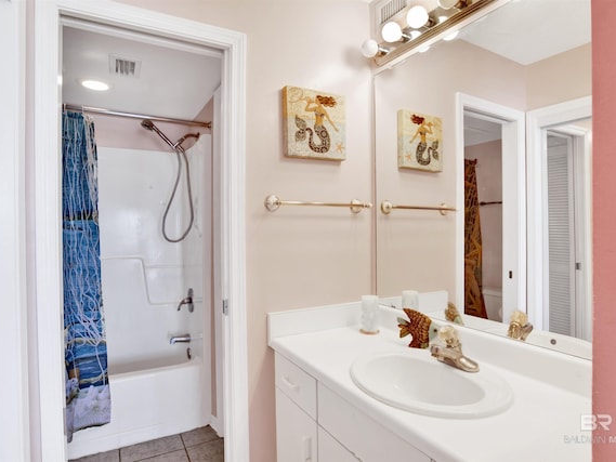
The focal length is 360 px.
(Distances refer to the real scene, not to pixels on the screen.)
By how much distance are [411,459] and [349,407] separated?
250 mm

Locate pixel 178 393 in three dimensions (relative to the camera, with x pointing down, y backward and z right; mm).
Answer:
(1002, -2223, -802)

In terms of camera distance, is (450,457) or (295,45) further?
(295,45)

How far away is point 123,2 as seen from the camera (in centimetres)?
129

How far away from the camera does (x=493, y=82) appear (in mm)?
1313

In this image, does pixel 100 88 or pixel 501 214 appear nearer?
pixel 501 214

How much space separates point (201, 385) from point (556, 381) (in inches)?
76.5

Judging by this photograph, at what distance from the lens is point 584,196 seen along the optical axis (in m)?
1.00

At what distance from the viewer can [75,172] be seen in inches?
78.0

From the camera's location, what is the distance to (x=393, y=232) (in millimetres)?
1746

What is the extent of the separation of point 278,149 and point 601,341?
1.36 metres

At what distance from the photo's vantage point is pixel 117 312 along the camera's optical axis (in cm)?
281

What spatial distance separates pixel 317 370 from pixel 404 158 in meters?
1.03

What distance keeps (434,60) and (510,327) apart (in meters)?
1.10

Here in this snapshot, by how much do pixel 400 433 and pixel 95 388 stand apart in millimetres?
1863

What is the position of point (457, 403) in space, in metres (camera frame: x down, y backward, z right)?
(0.53, -1.12, 0.46)

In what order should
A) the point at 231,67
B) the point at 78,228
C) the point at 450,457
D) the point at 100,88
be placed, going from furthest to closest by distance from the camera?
1. the point at 100,88
2. the point at 78,228
3. the point at 231,67
4. the point at 450,457

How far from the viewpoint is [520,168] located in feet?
4.00

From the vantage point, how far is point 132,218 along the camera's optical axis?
2879 mm

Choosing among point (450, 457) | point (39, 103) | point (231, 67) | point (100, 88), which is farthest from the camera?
point (100, 88)

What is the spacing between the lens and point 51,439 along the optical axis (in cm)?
121

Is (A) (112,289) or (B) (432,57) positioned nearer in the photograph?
(B) (432,57)

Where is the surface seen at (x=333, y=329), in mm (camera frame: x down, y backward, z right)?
(455, -1665, 120)
